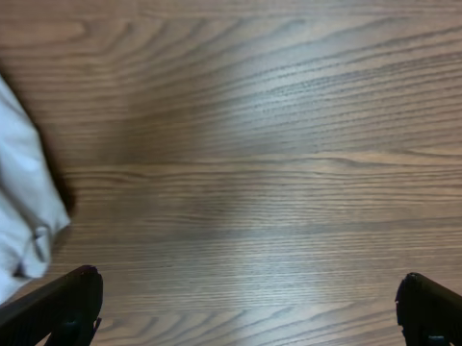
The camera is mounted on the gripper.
Q: Which way, and how far, should the hand shift sideways to be centered on the cloth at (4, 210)?
(1) 180 millimeters left (2) 180 millimeters right
A: (1)
Q: please estimate depth for the cloth
(1) 225 millimeters (2) 152 millimeters (3) 496 millimeters (4) 334 millimeters
A: (1)
